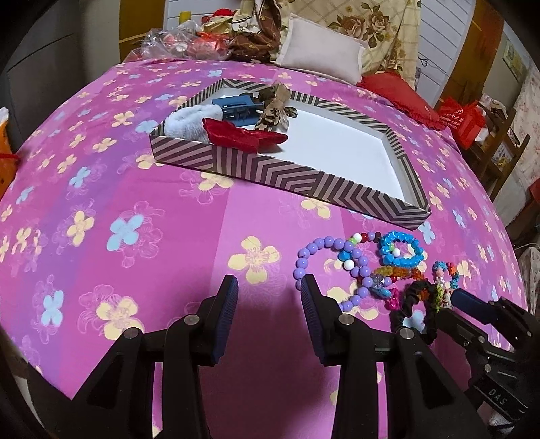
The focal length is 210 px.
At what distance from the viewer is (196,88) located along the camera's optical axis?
0.353 m

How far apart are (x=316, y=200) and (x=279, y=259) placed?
0.081 meters

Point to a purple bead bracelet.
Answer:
(324, 267)

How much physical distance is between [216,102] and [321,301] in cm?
28.6

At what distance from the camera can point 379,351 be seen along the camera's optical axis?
0.062m

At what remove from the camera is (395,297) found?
15.7 cm

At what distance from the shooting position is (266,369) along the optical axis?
118mm

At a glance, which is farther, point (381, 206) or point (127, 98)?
point (127, 98)

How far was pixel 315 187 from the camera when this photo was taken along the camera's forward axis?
198mm

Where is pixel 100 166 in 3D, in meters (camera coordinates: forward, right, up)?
(0.191, -0.217, 0.077)

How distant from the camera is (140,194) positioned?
0.180 m

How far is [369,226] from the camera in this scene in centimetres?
20.7

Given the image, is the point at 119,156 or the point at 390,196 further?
the point at 119,156

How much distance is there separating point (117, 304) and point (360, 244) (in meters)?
0.222

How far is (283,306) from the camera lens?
14.7 cm

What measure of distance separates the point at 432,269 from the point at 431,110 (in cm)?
81.3

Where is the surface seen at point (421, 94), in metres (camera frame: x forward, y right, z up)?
(0.861, 0.969, 0.853)

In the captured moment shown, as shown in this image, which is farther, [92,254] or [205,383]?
[92,254]
